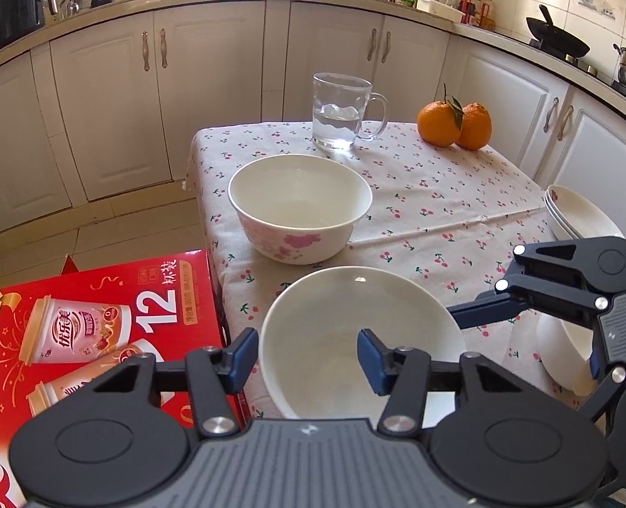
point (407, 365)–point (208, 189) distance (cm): 28.7
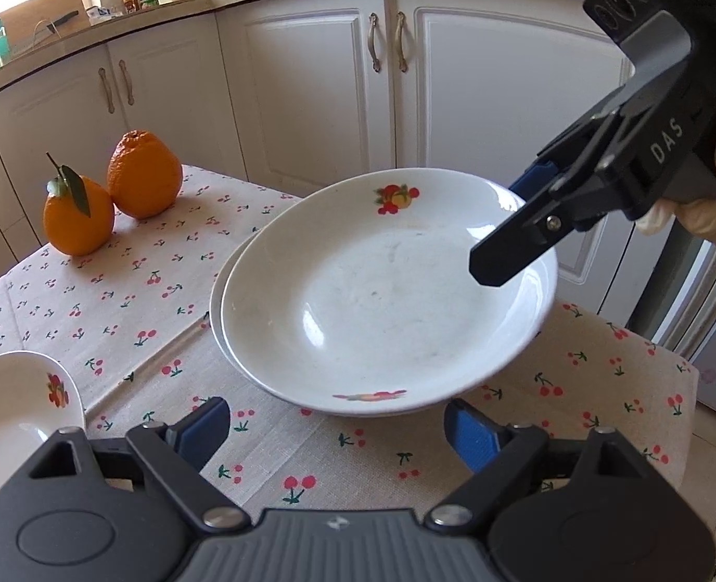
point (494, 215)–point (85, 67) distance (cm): 109.1
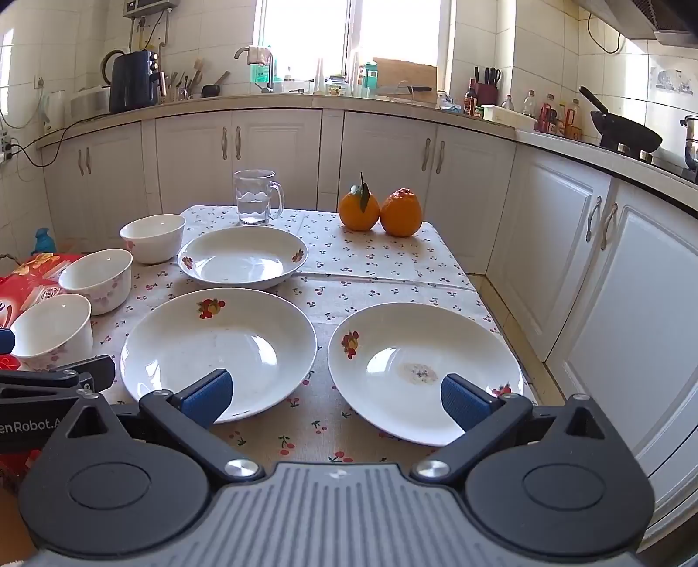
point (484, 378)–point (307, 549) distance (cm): 29.3
